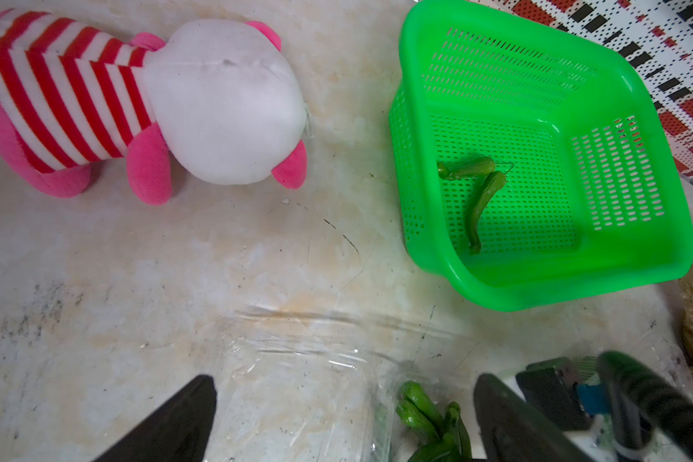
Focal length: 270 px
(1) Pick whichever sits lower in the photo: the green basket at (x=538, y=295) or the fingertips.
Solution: The fingertips
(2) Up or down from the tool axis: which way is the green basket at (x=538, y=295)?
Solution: Down
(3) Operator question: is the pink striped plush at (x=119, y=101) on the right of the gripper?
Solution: No
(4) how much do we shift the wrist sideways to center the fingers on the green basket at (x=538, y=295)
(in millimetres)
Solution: Right by 155 mm
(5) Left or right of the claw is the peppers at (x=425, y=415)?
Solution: Right
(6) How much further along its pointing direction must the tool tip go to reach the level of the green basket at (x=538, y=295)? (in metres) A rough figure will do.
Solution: 0.11 m
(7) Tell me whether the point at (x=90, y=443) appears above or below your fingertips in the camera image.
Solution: Below
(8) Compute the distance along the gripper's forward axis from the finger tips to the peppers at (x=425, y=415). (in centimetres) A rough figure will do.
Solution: 9 cm
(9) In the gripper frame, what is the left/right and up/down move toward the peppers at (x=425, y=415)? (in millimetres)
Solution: Right by 73 mm and down by 156 mm
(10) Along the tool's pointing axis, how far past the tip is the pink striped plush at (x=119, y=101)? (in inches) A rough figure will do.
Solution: 5 in
